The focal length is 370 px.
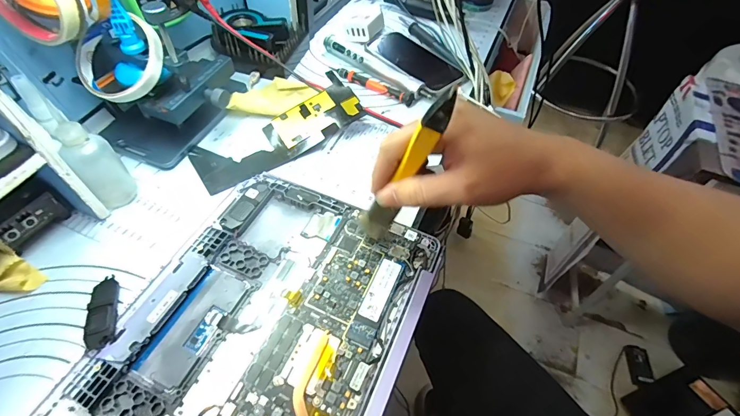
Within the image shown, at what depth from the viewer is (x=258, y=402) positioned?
0.27m

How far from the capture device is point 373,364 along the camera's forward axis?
0.950 feet

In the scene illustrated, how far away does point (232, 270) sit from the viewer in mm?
329

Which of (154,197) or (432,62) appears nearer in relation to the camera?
(154,197)

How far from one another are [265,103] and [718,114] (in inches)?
29.31

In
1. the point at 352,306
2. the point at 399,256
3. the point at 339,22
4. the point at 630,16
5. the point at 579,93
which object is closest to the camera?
the point at 352,306

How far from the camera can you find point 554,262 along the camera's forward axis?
104.7 cm

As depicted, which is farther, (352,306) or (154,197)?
(154,197)

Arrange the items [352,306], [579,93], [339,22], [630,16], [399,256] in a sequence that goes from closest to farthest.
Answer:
[352,306]
[399,256]
[339,22]
[630,16]
[579,93]

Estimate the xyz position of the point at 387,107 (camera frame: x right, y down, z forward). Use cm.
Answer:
(2.3, -13.1, 48.1)

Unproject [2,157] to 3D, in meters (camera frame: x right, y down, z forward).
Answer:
(-0.267, -0.037, 0.267)

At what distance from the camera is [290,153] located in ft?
1.37

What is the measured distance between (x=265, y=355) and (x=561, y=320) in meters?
1.03

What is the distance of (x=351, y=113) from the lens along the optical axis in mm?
433

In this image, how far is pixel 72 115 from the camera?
1.224 feet

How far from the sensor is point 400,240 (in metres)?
0.35

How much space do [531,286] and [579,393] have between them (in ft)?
0.99

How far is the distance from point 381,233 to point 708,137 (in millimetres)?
611

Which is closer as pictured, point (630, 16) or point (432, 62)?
point (432, 62)

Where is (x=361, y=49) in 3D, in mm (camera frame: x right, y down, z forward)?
(-13, -241, 557)

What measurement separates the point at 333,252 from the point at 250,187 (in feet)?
0.38

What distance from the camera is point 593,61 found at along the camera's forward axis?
1348 mm
